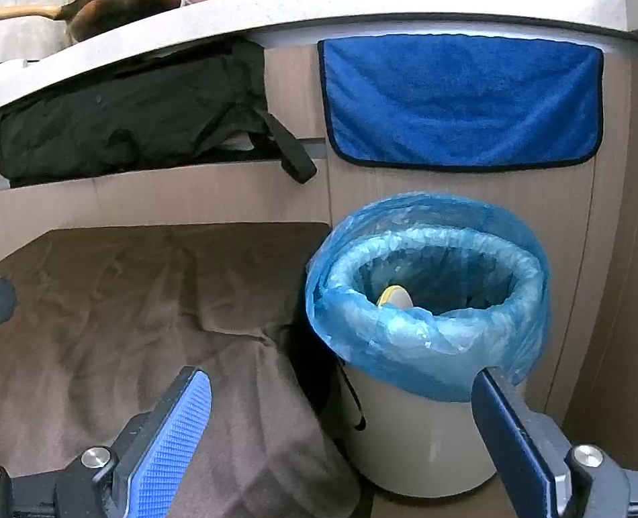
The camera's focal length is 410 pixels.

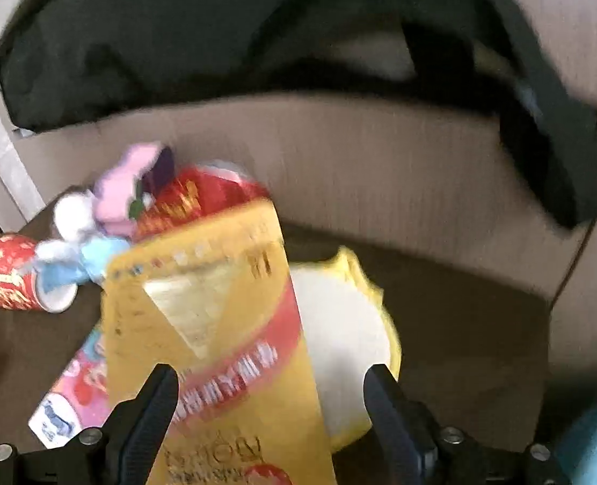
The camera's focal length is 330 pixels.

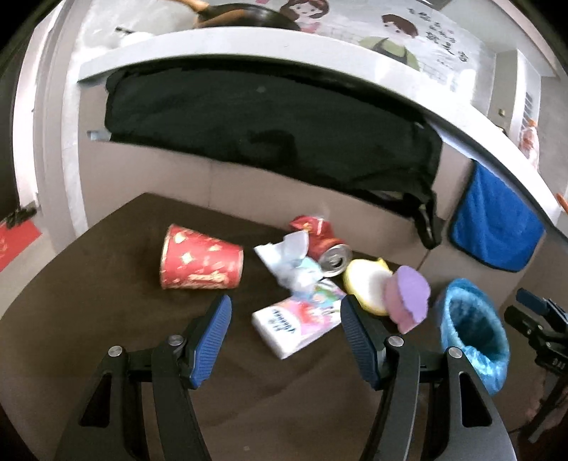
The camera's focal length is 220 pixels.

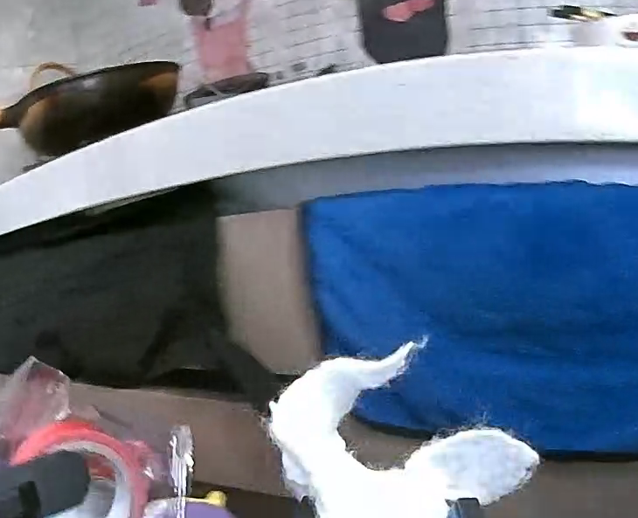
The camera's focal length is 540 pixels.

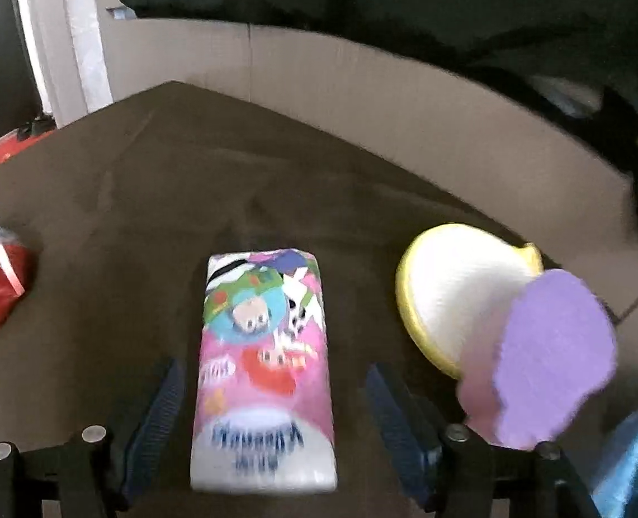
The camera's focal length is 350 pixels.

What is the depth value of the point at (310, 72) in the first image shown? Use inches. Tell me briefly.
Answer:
Somewhere near 19.7 inches.
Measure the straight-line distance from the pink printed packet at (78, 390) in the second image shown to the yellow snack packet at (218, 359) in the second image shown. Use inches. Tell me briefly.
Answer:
Just about 3.3 inches.
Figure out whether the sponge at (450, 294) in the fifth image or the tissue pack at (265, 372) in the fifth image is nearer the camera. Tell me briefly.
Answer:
The tissue pack is closer to the camera.
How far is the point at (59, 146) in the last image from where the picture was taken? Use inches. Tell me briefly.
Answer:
Roughly 11.2 inches.
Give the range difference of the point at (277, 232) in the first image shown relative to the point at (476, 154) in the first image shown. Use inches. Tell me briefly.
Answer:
3.7 inches behind.
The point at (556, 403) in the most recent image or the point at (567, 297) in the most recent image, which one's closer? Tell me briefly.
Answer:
Pretty sure it's the point at (556, 403) in the most recent image.
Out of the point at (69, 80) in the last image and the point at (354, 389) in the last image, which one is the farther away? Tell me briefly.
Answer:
The point at (69, 80) in the last image sits farther back.
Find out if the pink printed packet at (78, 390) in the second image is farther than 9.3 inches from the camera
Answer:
no
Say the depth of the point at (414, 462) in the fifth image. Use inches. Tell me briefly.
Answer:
I'd say 2.8 inches.
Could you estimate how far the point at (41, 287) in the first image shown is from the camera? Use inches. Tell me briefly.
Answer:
Looks like 18.9 inches.
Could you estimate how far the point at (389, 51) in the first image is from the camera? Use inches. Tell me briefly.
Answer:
Estimated at 17.9 inches.
